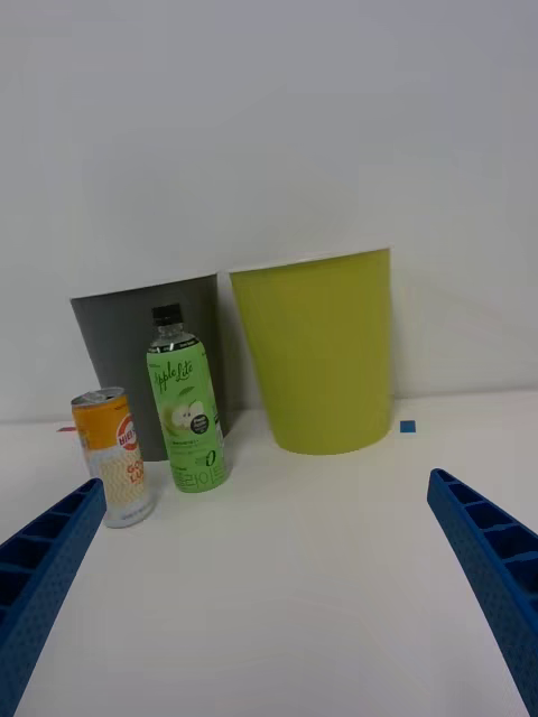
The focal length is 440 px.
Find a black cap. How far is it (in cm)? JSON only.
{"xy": [173, 312], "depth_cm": 45.5}
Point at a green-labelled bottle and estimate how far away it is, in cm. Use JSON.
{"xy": [178, 370], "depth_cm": 44.9}
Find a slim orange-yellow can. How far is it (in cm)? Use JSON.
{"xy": [105, 427], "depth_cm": 41.3}
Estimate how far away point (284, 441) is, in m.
0.554
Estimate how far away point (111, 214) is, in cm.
65.2
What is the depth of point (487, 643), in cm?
25.7
